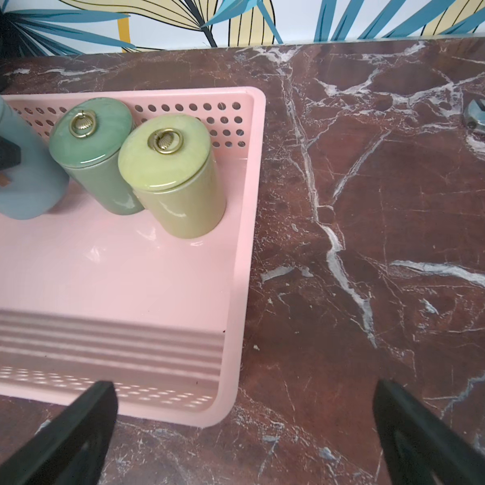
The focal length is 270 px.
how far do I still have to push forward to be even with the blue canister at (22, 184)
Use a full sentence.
The remaining forward travel before the fingers are even with the blue canister at (22, 184) is 182 mm.
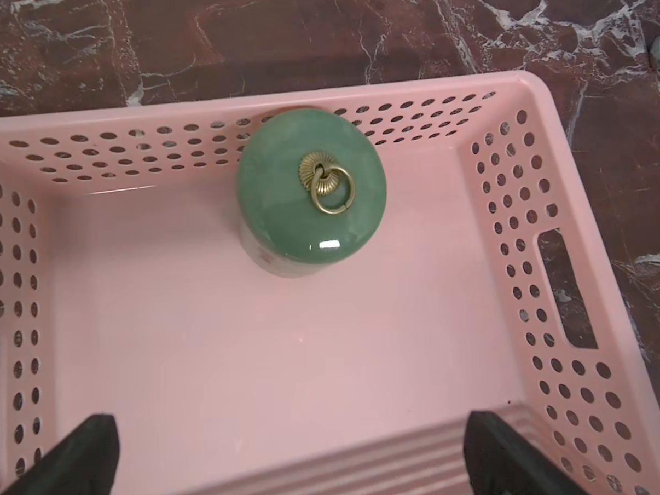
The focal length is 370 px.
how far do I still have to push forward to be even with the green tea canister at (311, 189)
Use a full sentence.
The remaining forward travel before the fingers are even with the green tea canister at (311, 189) is 103 mm.
